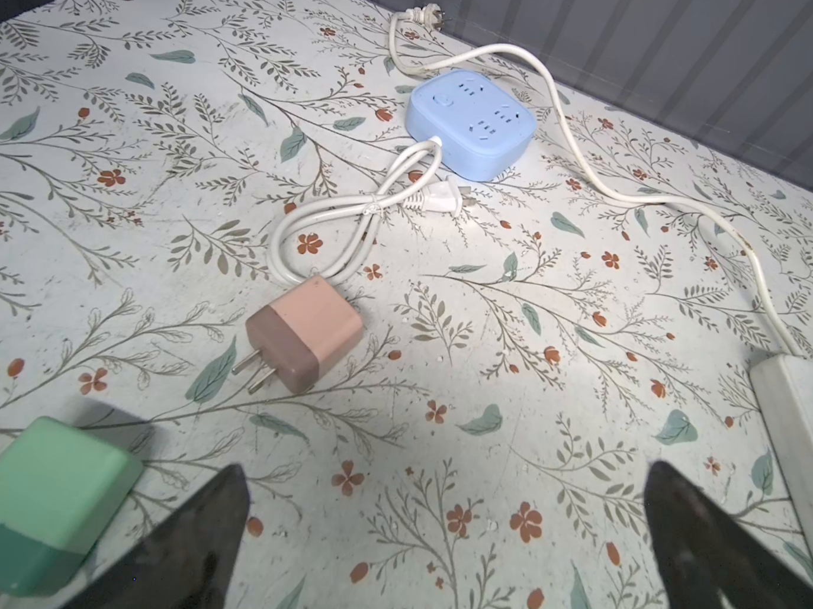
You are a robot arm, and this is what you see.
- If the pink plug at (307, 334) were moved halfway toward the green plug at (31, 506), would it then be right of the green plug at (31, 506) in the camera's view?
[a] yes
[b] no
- [a] yes
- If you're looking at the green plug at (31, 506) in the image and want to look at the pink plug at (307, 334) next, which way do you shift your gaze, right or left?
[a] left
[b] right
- [b] right
